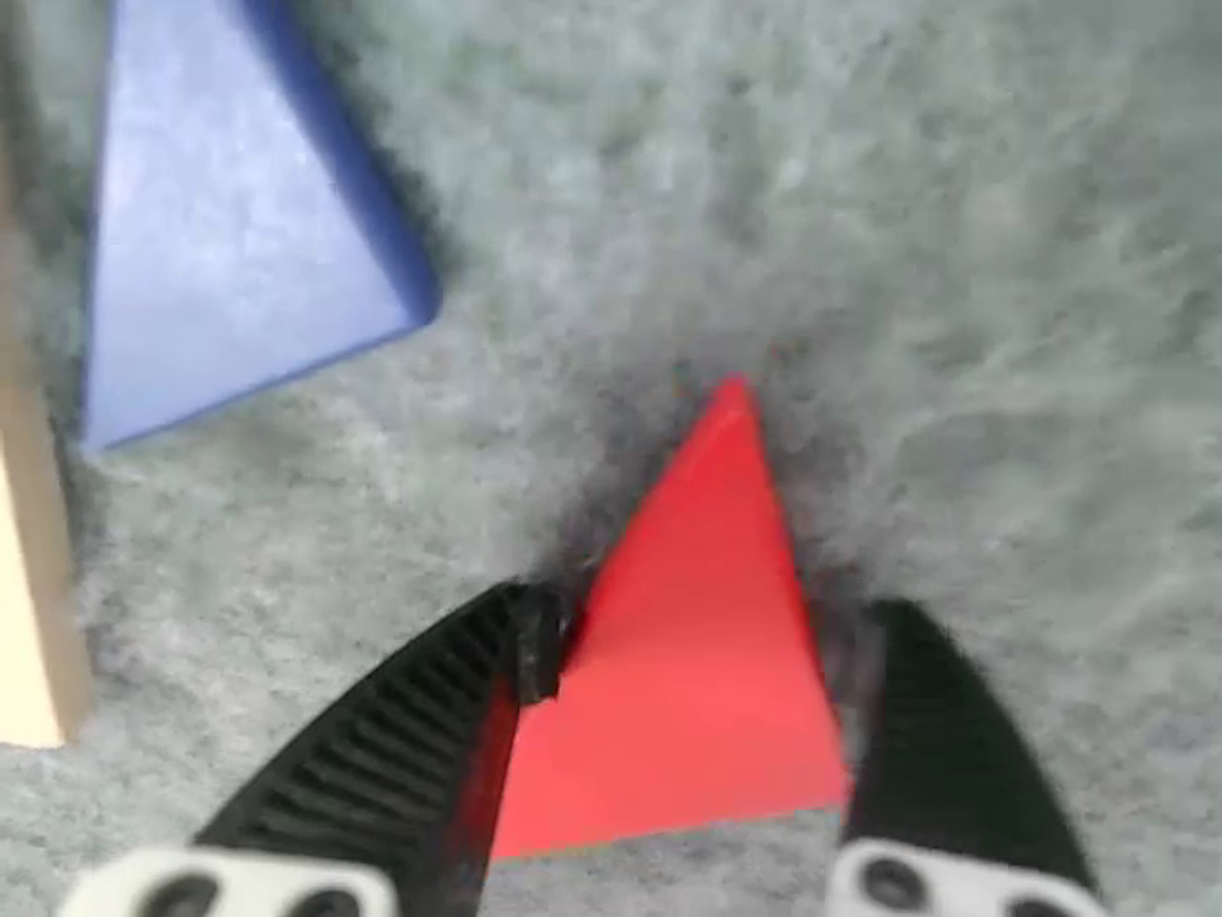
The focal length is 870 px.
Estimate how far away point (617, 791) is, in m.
0.125
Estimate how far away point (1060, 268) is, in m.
0.088
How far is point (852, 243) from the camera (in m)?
0.088
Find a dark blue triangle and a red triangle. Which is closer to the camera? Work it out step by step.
Dark blue triangle: pixel (260, 256), depth ≈ 8.7 cm
Red triangle: pixel (690, 717), depth ≈ 11.6 cm
Depths: 8.7 < 11.6
Closer: dark blue triangle
